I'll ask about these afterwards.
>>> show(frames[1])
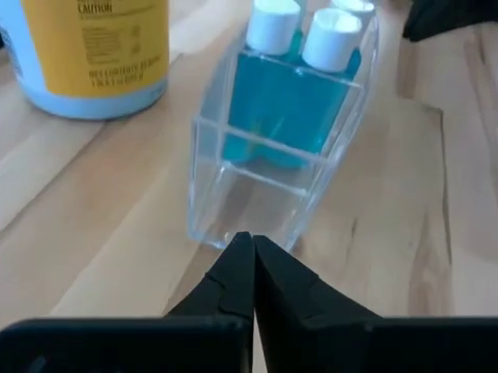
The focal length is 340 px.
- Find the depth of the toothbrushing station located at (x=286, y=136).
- It's 18.7 cm away.
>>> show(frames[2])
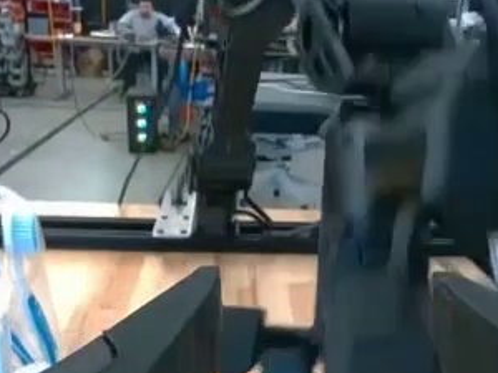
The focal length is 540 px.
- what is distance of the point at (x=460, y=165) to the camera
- 20.5 cm, roughly.
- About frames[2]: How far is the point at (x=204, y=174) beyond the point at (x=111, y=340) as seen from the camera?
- It's 58.7 cm deeper.
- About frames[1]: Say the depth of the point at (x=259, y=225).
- It's 19.3 cm away.
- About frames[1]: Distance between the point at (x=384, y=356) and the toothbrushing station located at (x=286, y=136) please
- About 15.7 cm apart.
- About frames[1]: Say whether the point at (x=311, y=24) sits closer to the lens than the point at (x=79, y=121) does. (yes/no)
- yes
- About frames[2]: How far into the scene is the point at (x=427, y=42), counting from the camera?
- 25.6 cm from the camera.
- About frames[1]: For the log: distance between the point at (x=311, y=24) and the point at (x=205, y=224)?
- My estimate is 11.4 cm.
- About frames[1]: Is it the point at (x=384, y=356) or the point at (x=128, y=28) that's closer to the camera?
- The point at (x=384, y=356) is nearer the lens.
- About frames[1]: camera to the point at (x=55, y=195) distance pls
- The depth is 18.1 cm.
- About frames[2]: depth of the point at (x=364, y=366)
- Looks like 22.4 cm.
